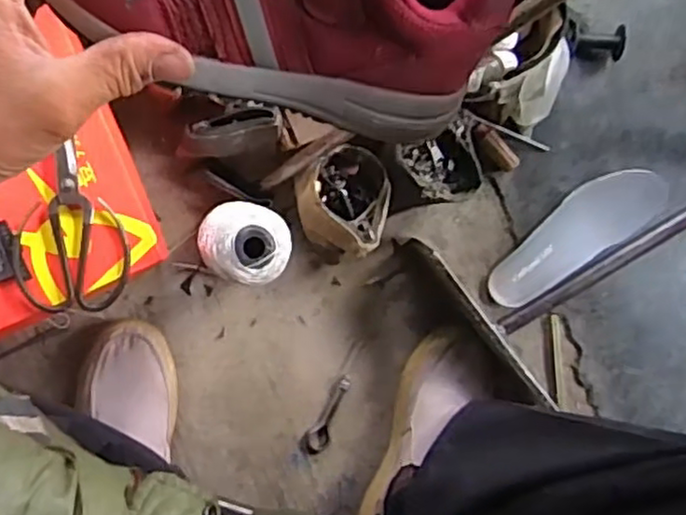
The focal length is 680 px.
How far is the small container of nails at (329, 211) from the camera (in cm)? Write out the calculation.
Edge pixels: (347, 143), (346, 253)
Actual span ~ 11.2 cm
Span in the image = sqrt((347 - 346)**2 + (253 - 143)**2) = 110 px
Distance = focal length * actual span / span in the image = 680 * 11.2 / 110 = 69.2 cm
